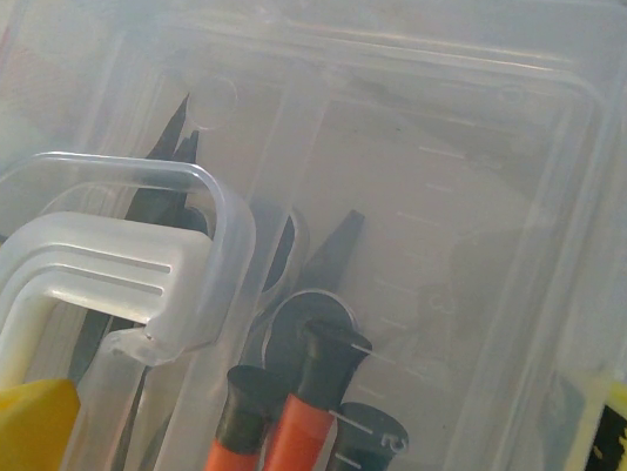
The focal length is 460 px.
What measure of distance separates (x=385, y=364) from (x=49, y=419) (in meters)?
0.127

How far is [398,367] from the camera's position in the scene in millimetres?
183

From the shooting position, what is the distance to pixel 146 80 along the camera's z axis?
0.852 ft

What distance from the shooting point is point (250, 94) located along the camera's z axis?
233 mm

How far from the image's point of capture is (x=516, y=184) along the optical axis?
182 millimetres

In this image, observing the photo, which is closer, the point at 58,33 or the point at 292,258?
the point at 292,258

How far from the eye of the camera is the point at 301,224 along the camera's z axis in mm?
207

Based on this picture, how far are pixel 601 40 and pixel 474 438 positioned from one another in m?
0.161

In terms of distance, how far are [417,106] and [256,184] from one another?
0.081 metres

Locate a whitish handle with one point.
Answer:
[88,264]

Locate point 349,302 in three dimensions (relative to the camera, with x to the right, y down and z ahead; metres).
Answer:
(0.015, 0.028, 0.193)

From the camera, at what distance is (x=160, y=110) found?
25.2cm

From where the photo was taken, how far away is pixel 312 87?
0.726ft

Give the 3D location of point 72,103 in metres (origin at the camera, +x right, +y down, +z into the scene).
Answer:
(-0.147, -0.080, 0.276)

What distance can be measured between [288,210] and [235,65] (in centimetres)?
8.9

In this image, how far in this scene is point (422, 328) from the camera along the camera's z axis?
0.600ft

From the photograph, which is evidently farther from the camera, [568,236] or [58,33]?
[58,33]

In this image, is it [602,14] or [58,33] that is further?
[58,33]
